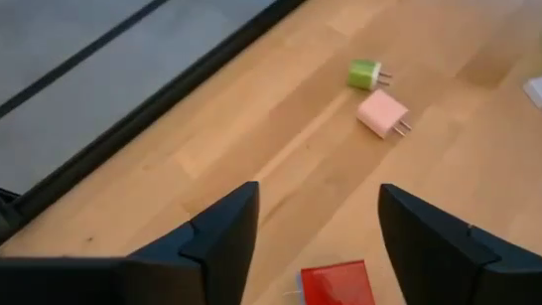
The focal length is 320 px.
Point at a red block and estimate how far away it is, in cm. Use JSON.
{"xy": [337, 285], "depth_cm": 26.3}
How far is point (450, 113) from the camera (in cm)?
39.1
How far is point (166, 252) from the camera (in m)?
0.061
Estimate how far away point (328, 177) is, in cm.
36.2
